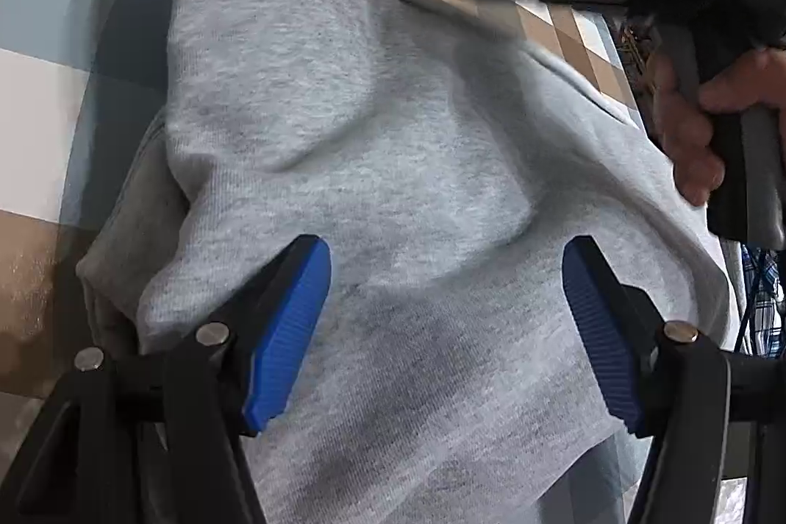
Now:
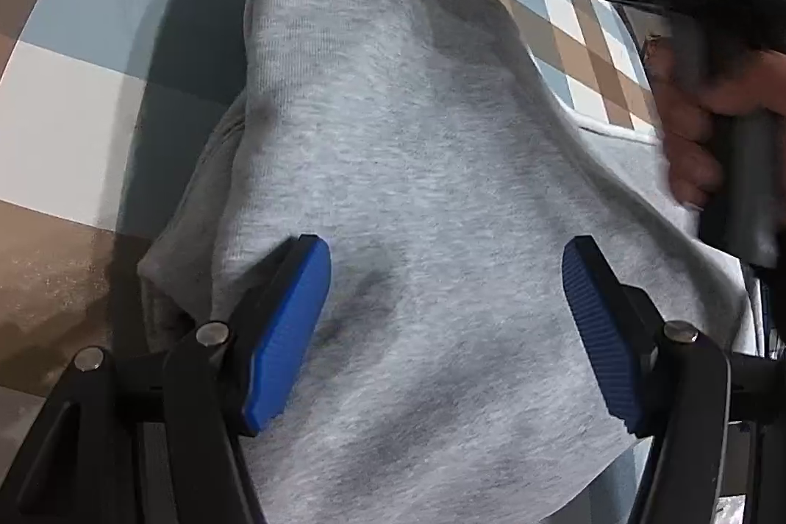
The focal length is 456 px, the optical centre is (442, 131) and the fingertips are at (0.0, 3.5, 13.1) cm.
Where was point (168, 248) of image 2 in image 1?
[105, 245]
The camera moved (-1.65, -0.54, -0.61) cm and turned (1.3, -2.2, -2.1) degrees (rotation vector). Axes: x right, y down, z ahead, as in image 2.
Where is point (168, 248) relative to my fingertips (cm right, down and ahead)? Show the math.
In image 1: (105, 245)
Lens distortion: too large to triangulate
Estimated depth ≈ 11.3 cm
Right of the camera ≈ -8.1 cm
Down from the camera ≈ 3.4 cm
Offset = (right, down, depth) - fingertips = (-8.1, 3.4, 11.3) - (0.0, 3.5, 13.1) = (-8.1, -0.1, -1.8) cm
If I closed now, would that point be between the fingertips? no
